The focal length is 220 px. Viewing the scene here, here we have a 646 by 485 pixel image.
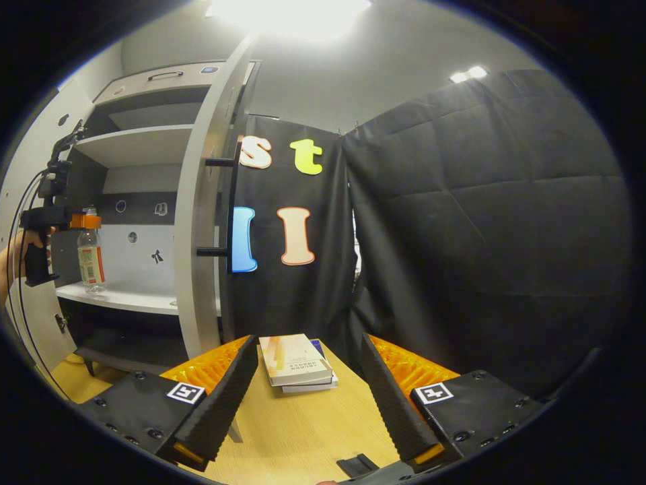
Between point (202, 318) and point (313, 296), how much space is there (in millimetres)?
919

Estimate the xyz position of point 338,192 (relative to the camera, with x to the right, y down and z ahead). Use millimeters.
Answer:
(89, -320, 1193)

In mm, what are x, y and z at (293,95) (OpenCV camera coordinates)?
(-177, -1099, 1100)

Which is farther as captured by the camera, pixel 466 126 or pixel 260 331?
pixel 260 331

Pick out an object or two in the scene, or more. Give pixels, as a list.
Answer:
- wooden table (295, 431)

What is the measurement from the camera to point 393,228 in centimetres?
93.6

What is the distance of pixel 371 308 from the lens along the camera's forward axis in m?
1.051

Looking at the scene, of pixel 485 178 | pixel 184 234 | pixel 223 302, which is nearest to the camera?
pixel 184 234

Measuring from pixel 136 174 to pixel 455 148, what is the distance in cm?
121.9

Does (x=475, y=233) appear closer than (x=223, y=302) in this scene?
No

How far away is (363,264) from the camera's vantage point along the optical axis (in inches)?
44.91

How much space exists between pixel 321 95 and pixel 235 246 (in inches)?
48.72

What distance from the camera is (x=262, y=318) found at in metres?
0.943

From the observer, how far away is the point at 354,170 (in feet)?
3.868

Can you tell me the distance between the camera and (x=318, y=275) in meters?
1.111

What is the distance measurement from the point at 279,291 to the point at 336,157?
957 millimetres

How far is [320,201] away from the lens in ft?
3.759

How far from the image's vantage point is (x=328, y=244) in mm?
1139
